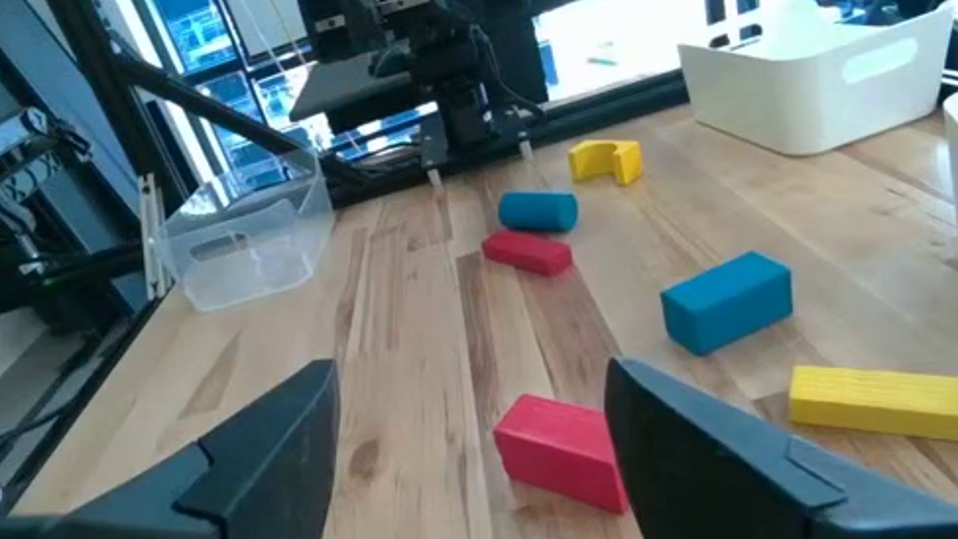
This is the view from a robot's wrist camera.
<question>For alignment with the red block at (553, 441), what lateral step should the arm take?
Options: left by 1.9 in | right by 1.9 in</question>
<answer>right by 1.9 in</answer>
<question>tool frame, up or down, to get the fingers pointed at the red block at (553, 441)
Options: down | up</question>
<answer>down</answer>
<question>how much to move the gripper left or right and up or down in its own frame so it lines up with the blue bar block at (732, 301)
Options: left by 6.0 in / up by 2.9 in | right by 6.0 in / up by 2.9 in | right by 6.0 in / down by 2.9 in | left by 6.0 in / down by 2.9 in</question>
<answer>right by 6.0 in / down by 2.9 in</answer>
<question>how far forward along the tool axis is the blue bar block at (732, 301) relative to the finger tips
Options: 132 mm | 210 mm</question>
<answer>210 mm</answer>
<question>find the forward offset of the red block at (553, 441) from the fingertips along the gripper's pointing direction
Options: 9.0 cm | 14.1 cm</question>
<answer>14.1 cm</answer>
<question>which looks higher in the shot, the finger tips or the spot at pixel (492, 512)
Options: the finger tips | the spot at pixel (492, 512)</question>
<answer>the finger tips</answer>
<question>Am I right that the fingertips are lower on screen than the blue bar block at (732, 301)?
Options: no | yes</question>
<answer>yes</answer>
